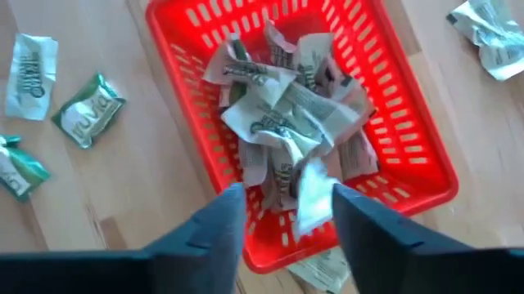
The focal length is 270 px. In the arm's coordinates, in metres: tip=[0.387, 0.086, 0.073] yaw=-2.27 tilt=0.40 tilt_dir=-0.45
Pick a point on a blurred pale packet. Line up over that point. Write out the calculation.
Blurred pale packet: at (315, 176)
Where the gripper would land: (292, 181)
Error right in the picture ~ 0.014 m
Error up in the picture ~ 0.004 m
Picture right, in the arm's axes = (cos(yaw), sin(yaw)) = (cos(-2.27), sin(-2.27)) = (-0.644, -0.765)
Picture up, in the arm's axes = (-sin(yaw), cos(yaw)) = (0.765, -0.644)
Move = error right * picture right + error up * picture up = 0.014 * (-0.644, -0.765) + 0.004 * (0.765, -0.644) = (-0.006, -0.013) m
Target = tip + move = (0.387, 0.086) + (-0.006, -0.013) = (0.381, 0.073) m
Distance to move = sqrt((-0.006)**2 + (-0.013)**2) = 0.014 m
Lined up already (within 0.02 m)? 0.014 < 0.02, so yes
